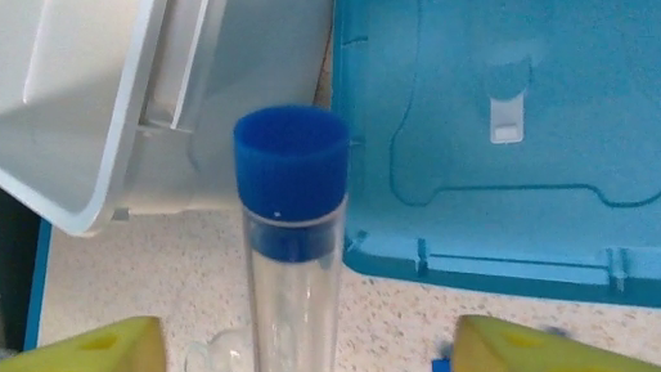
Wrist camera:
Question: For the fingers to point straight at the lid located at [524, 21], how much horizontal and vertical travel is needed? (in centimeters) No need to be exact. Write numbers in words.
Answer: Right thirteen centimetres, up one centimetre.

Question: Is the lid located at [524, 21] beyond where the jaws end up after a 40 centimetres advance along their pointing direction?
Answer: No.

